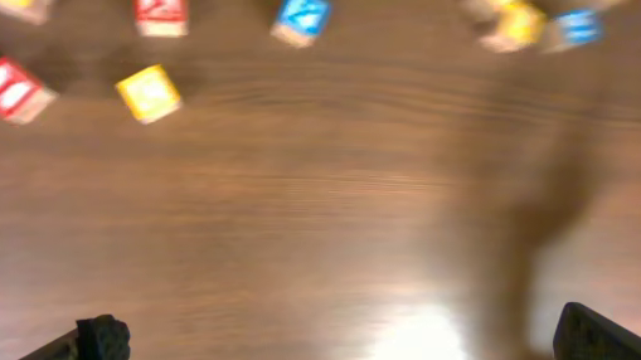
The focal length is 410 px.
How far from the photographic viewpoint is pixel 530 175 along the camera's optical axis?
41.6cm

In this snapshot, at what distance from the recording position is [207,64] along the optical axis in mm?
337

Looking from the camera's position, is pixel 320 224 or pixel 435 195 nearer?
pixel 320 224

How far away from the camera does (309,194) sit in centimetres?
35.9

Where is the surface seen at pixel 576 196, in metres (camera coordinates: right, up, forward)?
(0.276, -0.018, 0.431)

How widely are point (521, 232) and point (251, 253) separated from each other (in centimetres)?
27.5

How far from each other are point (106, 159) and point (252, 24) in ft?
0.524

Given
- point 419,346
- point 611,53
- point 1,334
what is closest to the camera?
point 1,334

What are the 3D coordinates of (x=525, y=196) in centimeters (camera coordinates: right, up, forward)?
(21.2, -1.8, 41.5)

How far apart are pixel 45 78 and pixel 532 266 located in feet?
1.540

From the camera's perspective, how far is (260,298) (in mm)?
349

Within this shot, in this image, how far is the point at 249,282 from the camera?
0.347m

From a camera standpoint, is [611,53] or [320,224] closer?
[320,224]

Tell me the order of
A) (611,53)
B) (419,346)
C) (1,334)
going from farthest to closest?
1. (611,53)
2. (419,346)
3. (1,334)

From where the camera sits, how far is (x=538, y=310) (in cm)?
42.0

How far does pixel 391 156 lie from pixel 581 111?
0.227 metres

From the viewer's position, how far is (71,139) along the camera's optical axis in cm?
31.3

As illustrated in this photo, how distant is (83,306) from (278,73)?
24.2 centimetres

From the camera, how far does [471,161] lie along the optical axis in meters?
0.399

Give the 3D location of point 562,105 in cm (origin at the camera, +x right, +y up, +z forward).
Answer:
(25.5, 7.9, 42.5)

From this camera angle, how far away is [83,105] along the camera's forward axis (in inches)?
12.41

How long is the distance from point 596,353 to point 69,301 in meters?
0.348

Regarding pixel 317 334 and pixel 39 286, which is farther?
pixel 317 334
